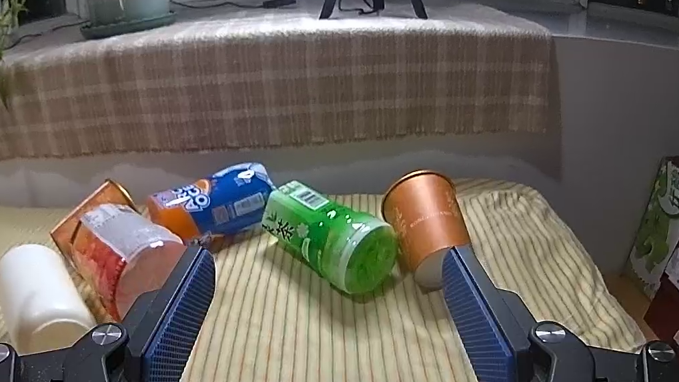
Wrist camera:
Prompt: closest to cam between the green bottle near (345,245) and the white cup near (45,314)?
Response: Closer: the white cup

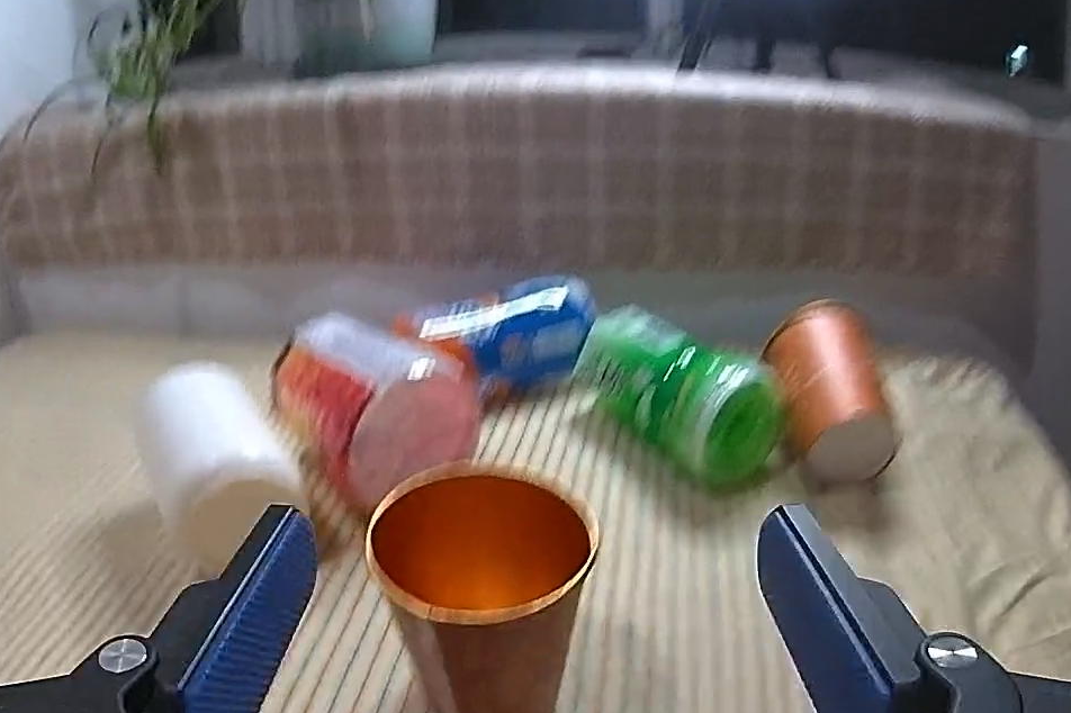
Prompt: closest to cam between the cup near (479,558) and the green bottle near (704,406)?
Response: Closer: the cup

